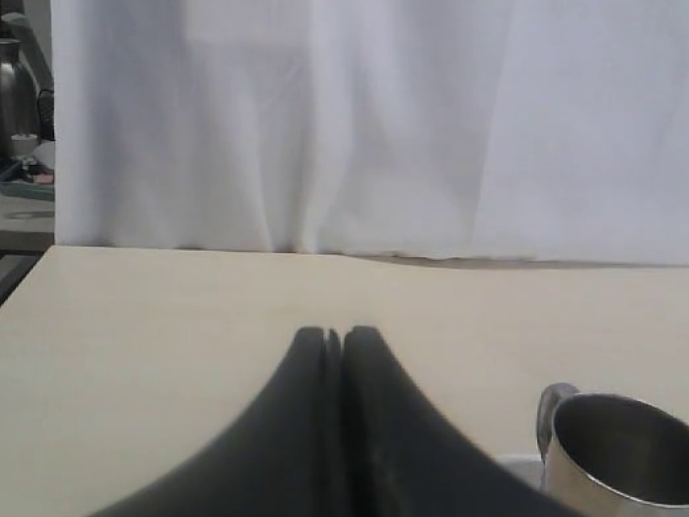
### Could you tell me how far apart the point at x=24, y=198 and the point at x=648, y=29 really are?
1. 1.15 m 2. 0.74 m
2

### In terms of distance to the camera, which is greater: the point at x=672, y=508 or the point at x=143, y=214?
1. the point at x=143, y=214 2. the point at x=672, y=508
1

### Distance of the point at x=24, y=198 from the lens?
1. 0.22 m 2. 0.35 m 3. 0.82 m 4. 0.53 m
3

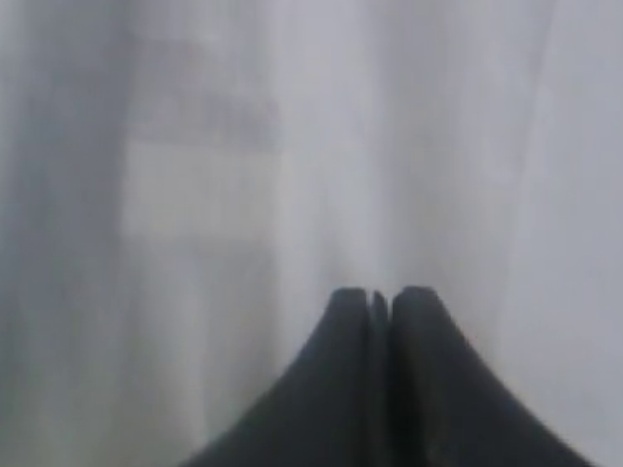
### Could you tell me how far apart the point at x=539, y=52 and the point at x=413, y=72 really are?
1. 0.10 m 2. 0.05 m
1

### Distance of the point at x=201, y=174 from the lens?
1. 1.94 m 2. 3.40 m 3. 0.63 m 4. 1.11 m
3

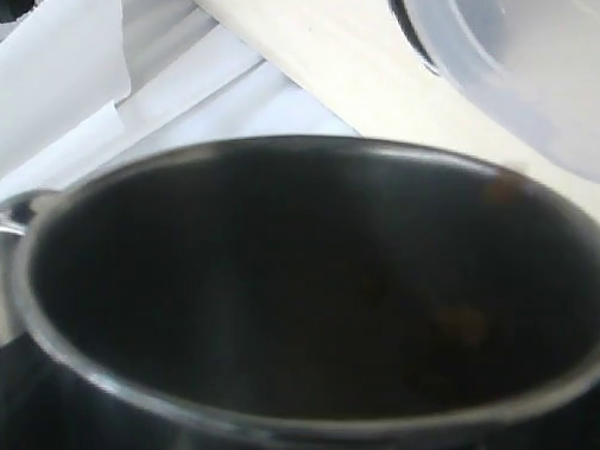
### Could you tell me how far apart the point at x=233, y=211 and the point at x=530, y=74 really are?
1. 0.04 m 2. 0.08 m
2

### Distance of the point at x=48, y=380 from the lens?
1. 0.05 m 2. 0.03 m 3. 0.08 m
3

